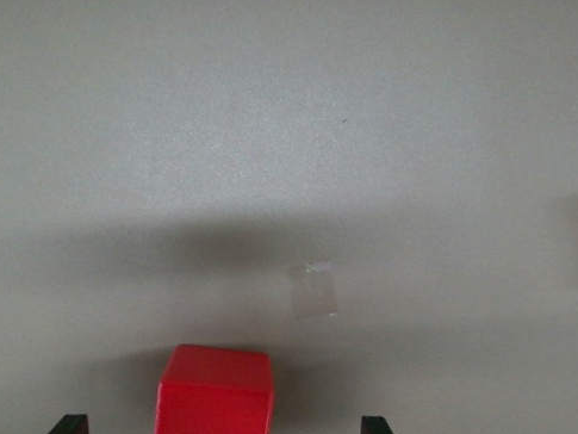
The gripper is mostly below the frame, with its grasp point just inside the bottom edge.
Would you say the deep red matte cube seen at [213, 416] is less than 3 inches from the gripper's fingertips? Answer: yes
